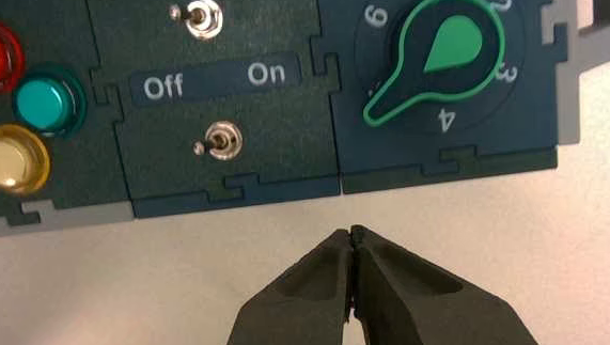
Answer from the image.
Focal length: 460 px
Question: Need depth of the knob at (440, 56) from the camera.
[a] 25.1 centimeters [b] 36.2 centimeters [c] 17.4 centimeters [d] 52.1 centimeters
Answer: c

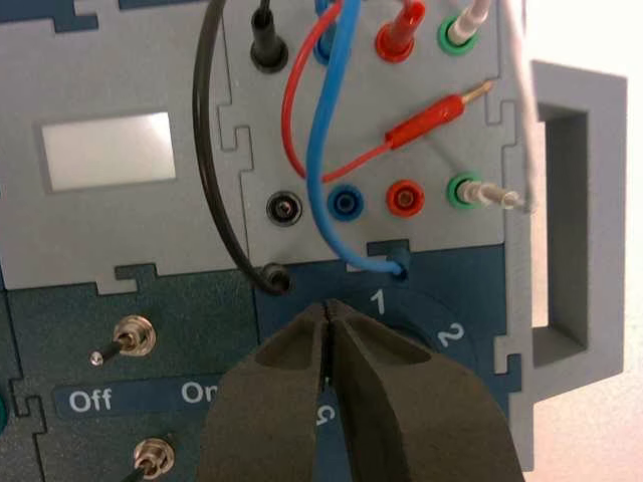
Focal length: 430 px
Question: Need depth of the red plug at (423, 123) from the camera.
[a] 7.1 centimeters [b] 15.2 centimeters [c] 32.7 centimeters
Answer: b

